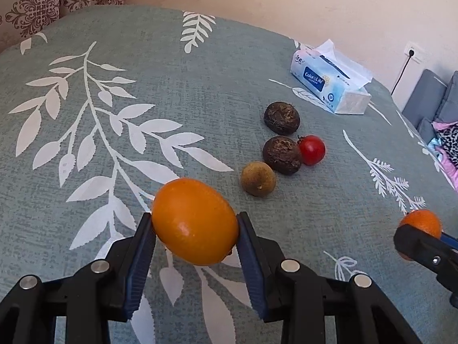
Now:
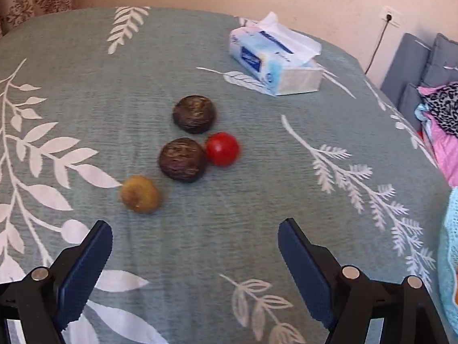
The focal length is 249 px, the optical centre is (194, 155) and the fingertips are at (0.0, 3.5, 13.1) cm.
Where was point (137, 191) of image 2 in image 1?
[262, 174]
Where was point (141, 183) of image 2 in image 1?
[265, 168]
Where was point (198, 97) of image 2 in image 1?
[286, 104]
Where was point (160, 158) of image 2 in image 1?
[264, 151]
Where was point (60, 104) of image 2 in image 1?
[153, 88]
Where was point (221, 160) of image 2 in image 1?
[311, 159]
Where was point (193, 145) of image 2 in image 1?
[293, 142]
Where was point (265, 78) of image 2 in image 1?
[326, 97]
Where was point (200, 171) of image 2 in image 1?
[298, 165]
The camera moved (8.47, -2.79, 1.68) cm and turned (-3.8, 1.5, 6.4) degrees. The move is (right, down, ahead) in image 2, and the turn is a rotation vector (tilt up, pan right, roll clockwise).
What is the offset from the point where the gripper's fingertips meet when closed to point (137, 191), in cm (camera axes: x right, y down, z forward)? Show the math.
In image 1: (262, 174)
Lens distortion: small
With the camera's turn undone = (262, 174) rotated by (3.8, -1.5, -6.4) degrees = (256, 150)
Disparity in x = 256 - 137 = 119 px
Pixels from centre = 256 - 194 = 62 px
Depth = (focal length * move right - pixels from centre * move ahead) / disparity = (249 * 8.47 - 62 * 1.68) / 119 = (2109.03 - 104.16) / 119 = 2004.87 / 119 = 16.8 cm
Right of the camera = (x - centre x) * depth / focal length = (137 - 194) * 16.8 / 249 = -3.8 cm
Down from the camera = (y - centre y) * depth / focal length = (191 - 155) * 16.8 / 249 = 2.4 cm
Offset = (right, down, depth) - fingertips = (-3.8, 2.4, 16.8) - (0.0, 3.5, 13.1) = (-3.8, -1.1, 3.7) cm
Between the fingers? no
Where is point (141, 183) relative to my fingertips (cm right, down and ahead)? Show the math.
In image 1: (265, 168)
Lens distortion: small
With the camera's turn undone = (265, 168) rotated by (3.8, -1.5, -6.4) degrees = (258, 144)
Disparity in x = 258 - 141 = 117 px
Pixels from centre = 258 - 194 = 64 px
Depth = (focal length * move right - pixels from centre * move ahead) / disparity = (249 * 8.47 - 64 * 1.68) / 117 = (2109.03 - 107.52) / 117 = 2001.51 / 117 = 17.1 cm
Right of the camera ≈ -3.8 cm
Down from the camera ≈ 2.0 cm
Offset = (right, down, depth) - fingertips = (-3.8, 2.0, 17.1) - (0.0, 3.5, 13.1) = (-3.8, -1.5, 4.0) cm
Between the fingers? no
